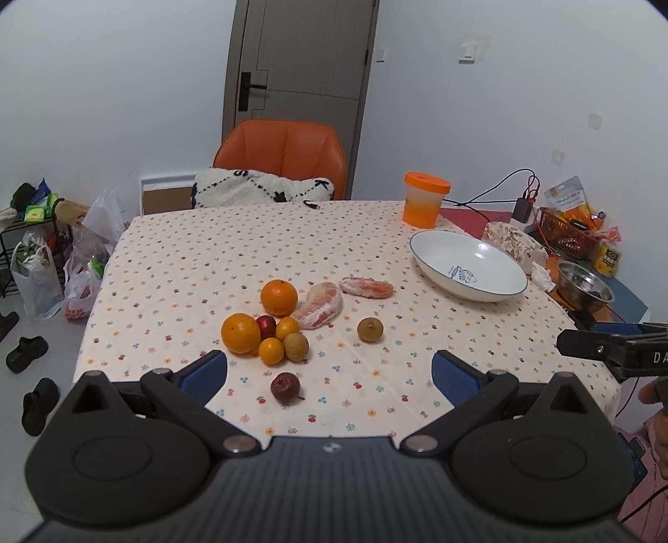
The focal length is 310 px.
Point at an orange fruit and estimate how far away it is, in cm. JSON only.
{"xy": [240, 332], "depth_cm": 27.6}
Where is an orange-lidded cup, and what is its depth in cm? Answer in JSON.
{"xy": [425, 191], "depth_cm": 60.6}
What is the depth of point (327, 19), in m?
1.367
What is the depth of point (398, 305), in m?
0.393
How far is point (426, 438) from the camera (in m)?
0.062
